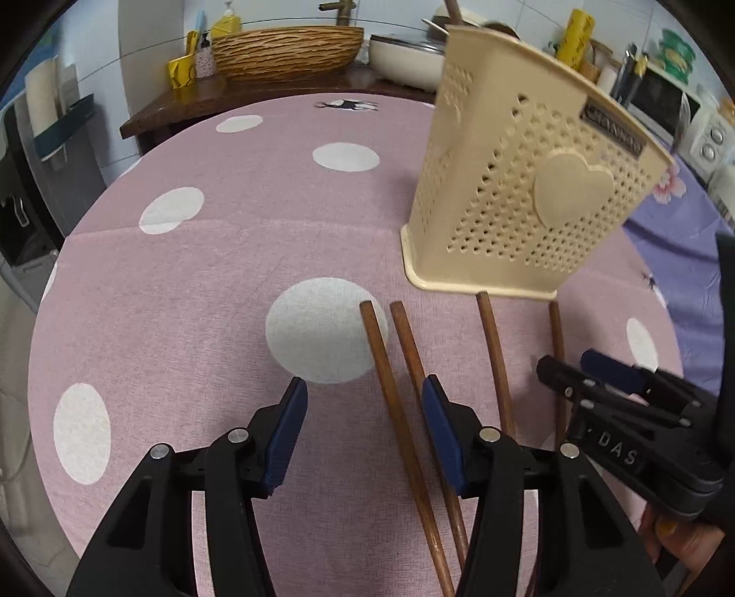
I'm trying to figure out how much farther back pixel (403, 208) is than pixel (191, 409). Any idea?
About 10.5 cm
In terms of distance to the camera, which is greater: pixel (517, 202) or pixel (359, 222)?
Pixel (359, 222)
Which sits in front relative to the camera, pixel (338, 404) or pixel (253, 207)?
Pixel (338, 404)
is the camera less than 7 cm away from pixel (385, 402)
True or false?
False
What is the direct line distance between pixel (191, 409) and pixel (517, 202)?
About 19.9 cm
